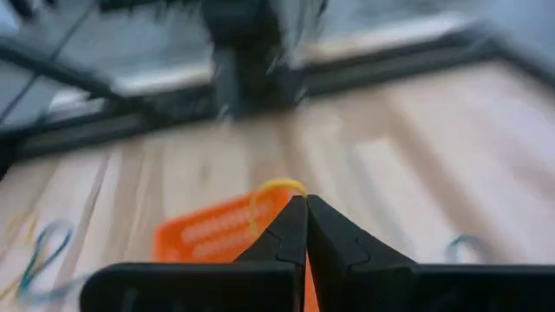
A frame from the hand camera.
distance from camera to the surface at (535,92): 14 inches
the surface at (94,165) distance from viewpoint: 15 inches
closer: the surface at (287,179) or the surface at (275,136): the surface at (287,179)
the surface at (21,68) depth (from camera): 12 inches
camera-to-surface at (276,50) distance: 14 inches
